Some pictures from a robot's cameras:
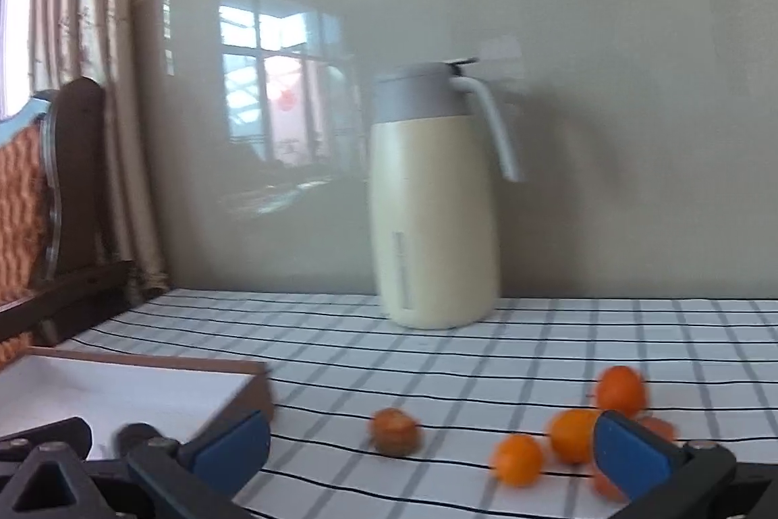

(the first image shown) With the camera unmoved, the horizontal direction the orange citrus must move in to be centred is left.
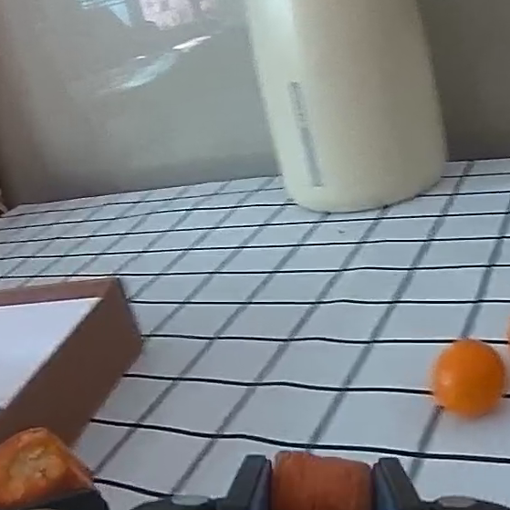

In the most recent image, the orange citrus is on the right.
